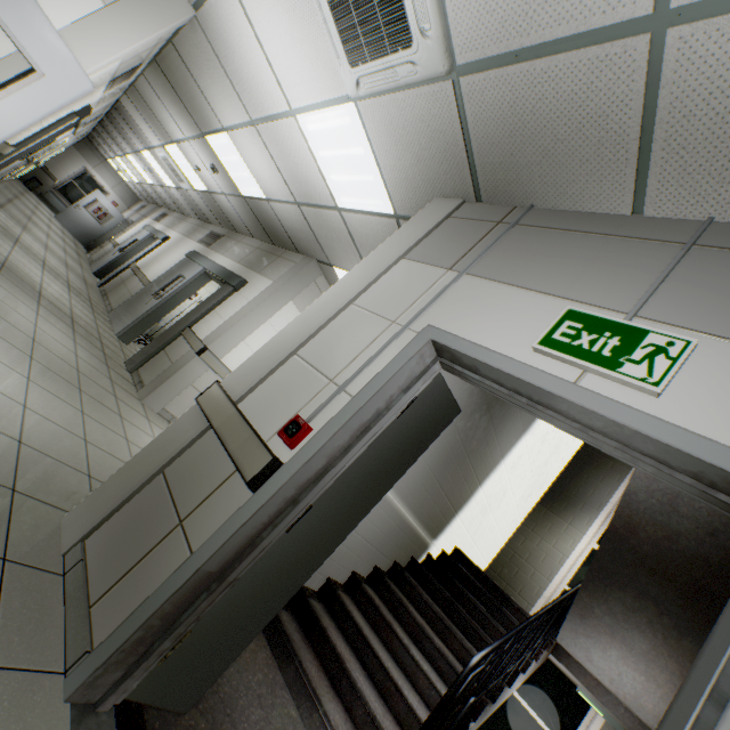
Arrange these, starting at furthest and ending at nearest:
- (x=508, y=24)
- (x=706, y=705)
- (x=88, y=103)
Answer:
(x=88, y=103), (x=508, y=24), (x=706, y=705)

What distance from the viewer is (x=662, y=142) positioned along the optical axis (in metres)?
1.61

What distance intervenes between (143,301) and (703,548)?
9118mm

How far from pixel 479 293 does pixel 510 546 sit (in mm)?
6241

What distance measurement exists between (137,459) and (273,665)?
186cm

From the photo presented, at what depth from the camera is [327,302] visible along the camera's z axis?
98.0 inches

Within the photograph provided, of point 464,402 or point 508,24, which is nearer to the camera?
point 508,24

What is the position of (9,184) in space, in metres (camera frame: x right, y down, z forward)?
(-11.40, -5.80, 11.71)

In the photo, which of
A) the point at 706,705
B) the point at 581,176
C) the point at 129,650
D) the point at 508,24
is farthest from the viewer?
the point at 581,176

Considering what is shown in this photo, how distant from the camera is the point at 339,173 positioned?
3.64m

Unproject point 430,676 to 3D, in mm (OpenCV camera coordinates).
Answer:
(545, 2594, 3035)

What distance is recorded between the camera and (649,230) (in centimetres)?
180

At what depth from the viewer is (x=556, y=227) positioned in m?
2.10

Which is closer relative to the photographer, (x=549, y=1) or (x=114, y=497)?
(x=549, y=1)

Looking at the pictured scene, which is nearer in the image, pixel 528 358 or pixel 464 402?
pixel 528 358

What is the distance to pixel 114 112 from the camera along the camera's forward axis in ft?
29.2

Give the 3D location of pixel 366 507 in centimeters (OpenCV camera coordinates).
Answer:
(1, 79, 203)

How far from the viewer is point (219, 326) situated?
5605 millimetres

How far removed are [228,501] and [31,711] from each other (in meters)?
0.89

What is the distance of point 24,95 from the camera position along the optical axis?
291cm

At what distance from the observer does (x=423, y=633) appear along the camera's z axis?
11.6 ft

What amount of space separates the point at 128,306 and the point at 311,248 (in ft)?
15.9

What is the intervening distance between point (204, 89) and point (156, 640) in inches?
219
